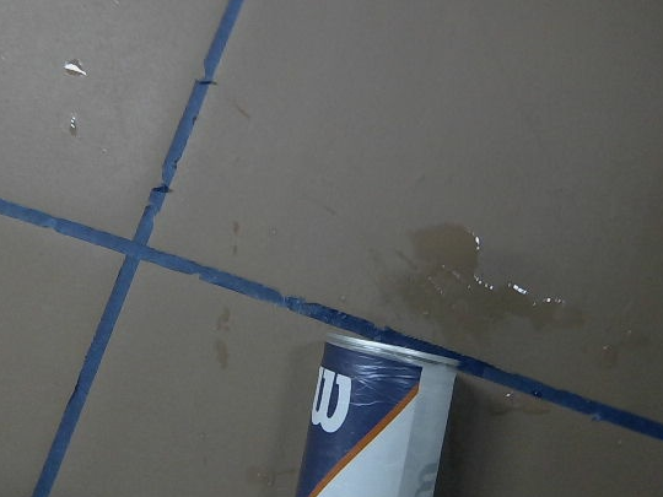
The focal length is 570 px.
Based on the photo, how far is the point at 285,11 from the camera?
40.3cm

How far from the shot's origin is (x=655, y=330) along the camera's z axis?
14.28 inches

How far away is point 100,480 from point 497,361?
10.19 inches

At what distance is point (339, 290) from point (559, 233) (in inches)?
5.82

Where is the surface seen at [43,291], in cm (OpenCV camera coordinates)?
(-18.9, 2.8, 37.4)

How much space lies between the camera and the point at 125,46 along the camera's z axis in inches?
15.76

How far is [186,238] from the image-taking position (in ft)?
1.240

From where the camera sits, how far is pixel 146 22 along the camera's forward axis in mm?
403

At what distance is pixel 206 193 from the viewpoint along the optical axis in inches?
15.07

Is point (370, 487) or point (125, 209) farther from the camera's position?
point (125, 209)

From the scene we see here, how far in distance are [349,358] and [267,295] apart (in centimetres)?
9.1

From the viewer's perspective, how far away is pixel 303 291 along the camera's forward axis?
371 mm

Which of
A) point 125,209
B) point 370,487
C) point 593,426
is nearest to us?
point 370,487

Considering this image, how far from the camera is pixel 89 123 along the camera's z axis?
392 mm

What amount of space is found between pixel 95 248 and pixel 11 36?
0.170m

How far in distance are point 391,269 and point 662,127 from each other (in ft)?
0.681

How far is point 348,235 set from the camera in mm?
377

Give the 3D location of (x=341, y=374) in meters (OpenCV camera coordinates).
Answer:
(0.005, 0.067, 0.302)

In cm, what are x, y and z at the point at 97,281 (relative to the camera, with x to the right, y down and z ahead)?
(-15.4, 2.2, 37.5)

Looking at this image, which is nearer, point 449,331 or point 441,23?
point 449,331

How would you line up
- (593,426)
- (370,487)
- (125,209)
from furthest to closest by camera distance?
(125,209) → (593,426) → (370,487)

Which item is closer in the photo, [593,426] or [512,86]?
[593,426]

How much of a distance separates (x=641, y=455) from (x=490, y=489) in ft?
0.311
